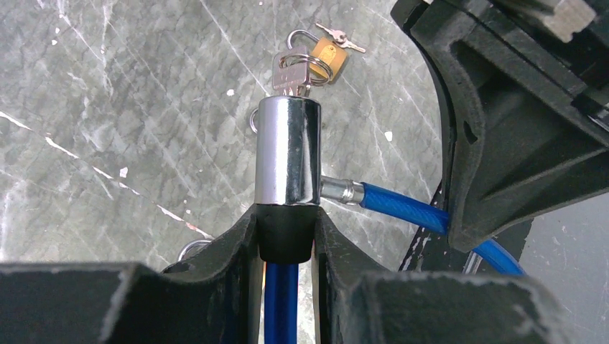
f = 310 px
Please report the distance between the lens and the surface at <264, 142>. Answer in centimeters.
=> 11.5 centimeters
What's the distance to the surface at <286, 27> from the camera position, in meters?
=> 0.305 meters
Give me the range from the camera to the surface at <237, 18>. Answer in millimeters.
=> 293 millimeters
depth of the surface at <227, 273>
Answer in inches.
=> 2.8 inches
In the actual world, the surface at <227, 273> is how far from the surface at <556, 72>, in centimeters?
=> 10.5 centimeters
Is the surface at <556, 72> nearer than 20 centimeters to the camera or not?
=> yes
